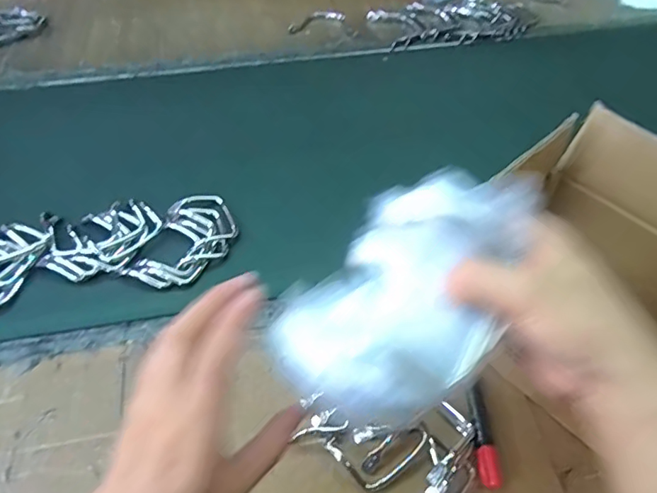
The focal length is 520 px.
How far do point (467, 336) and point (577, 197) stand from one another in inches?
13.25

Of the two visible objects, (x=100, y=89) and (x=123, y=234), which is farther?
(x=100, y=89)

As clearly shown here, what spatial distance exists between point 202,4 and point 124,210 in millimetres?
545

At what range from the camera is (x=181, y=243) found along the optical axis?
27.67 inches

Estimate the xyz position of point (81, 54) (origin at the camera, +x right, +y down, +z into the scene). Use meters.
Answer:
(-0.438, -0.340, 0.931)

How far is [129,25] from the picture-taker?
0.979 metres

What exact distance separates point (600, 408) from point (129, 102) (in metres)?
0.859

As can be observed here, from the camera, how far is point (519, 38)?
0.967m

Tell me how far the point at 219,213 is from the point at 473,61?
57.0cm

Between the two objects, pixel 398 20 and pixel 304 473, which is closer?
pixel 304 473

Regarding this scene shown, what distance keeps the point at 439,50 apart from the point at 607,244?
1.815 feet

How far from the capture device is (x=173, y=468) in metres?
0.265

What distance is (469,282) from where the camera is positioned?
10.52 inches

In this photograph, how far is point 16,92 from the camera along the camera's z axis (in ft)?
2.907

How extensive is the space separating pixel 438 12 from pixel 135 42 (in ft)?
1.911

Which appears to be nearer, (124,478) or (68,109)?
(124,478)

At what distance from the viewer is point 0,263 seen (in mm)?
631

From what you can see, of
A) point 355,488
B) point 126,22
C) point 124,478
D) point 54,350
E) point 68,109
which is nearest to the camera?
point 124,478

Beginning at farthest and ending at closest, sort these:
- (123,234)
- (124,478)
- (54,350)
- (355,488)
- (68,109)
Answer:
(68,109) > (123,234) > (54,350) > (355,488) > (124,478)

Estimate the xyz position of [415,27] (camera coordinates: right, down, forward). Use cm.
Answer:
(17.0, -42.6, 100.3)

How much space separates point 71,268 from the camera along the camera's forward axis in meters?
0.644

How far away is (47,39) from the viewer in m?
0.988

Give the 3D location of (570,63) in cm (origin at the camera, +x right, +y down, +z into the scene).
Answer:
(45.0, -34.1, 95.4)
